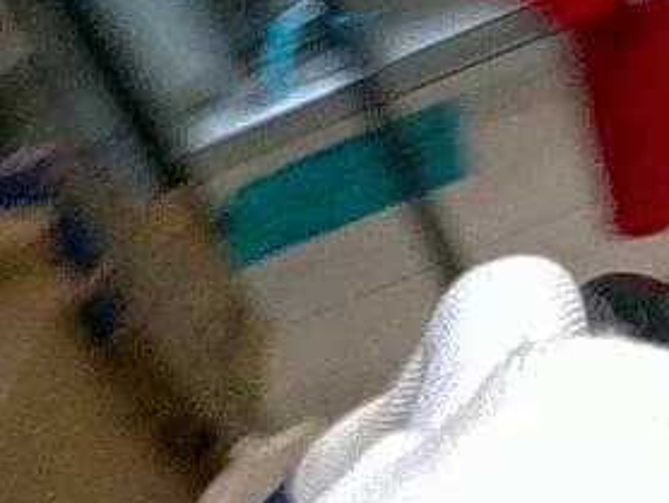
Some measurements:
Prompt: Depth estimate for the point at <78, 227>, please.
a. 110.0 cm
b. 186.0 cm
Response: a

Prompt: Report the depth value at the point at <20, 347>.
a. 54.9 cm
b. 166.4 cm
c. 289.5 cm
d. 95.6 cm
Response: d

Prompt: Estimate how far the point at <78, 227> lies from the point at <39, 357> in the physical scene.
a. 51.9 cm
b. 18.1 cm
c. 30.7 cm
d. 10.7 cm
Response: b

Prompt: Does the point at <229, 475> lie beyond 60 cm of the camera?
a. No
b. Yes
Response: b

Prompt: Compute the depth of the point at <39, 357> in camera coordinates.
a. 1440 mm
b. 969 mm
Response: b

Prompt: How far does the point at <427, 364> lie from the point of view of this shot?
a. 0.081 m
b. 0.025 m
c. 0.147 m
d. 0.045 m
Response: a

